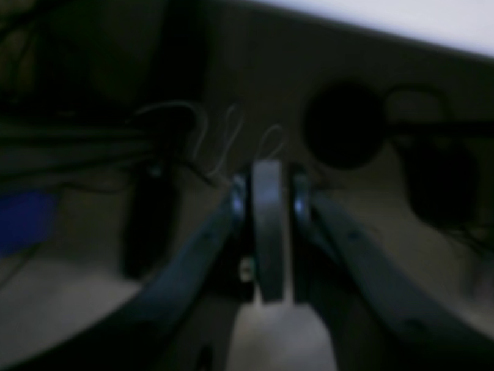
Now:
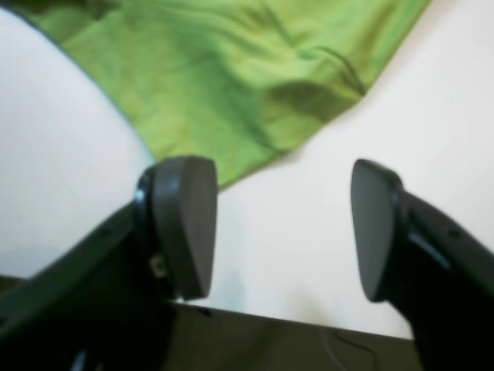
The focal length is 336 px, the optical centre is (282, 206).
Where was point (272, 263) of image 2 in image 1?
out of view
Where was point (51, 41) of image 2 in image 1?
out of view
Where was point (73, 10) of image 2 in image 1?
out of view
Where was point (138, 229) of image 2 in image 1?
on the gripper
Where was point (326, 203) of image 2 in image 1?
out of view
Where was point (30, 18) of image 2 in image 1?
out of view
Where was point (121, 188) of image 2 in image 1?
out of view
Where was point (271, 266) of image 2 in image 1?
out of view
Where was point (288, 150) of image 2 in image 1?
out of view
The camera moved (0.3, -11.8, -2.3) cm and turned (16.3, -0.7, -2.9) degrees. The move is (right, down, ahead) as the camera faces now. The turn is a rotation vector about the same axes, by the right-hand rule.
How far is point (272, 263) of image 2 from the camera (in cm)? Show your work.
Match in image 1: out of view, so can't triangulate
Estimated depth ~ 19.4 cm
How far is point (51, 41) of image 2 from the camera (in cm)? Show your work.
Match in image 1: out of view, so can't triangulate
Estimated depth ~ 17.9 cm
